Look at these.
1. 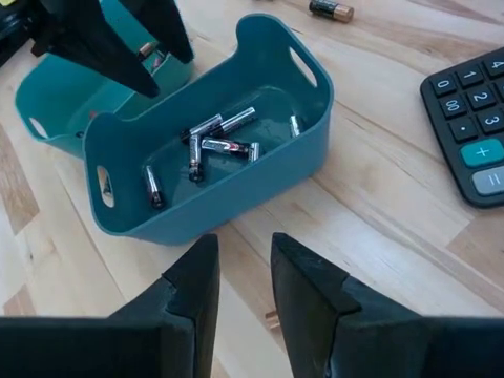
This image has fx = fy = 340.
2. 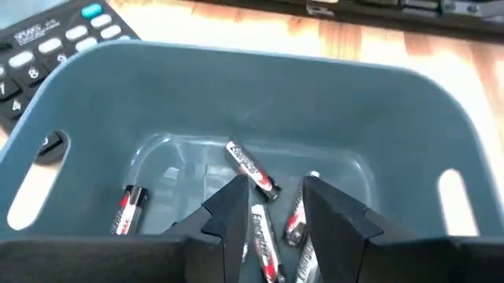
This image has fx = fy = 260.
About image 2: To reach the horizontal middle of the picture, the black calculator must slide right.
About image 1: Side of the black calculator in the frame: right.
